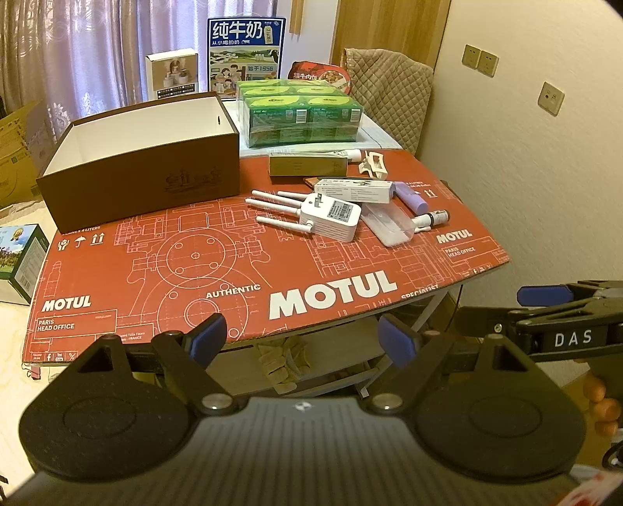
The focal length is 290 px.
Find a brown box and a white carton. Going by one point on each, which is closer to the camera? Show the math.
Brown box: at (148, 171), depth: about 38.5 cm
White carton: at (354, 191), depth: about 45.5 cm
Depths: 38.5 < 45.5
Closer to the camera: brown box
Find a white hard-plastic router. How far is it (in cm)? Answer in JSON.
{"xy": [331, 216], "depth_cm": 42.1}
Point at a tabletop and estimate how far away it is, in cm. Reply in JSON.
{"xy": [156, 273], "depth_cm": 35.5}
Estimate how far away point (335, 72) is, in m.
0.821
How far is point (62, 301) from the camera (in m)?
0.294
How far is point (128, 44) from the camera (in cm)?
106.0
